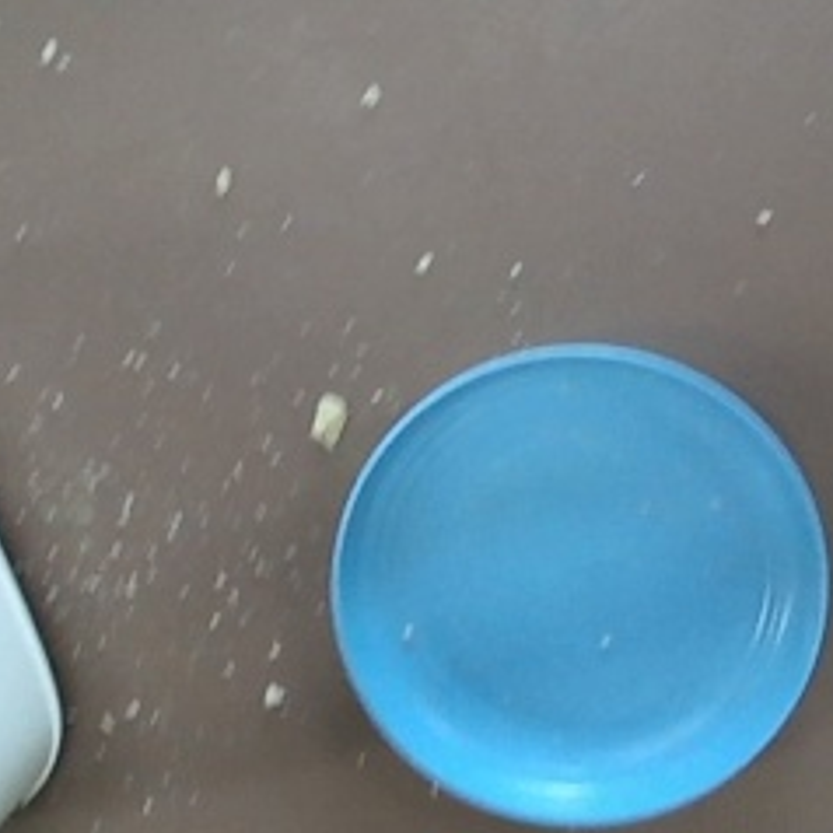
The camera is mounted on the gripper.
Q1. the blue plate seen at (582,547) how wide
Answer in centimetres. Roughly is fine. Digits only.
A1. 20

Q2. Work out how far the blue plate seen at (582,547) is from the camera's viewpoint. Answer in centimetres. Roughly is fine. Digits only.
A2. 56

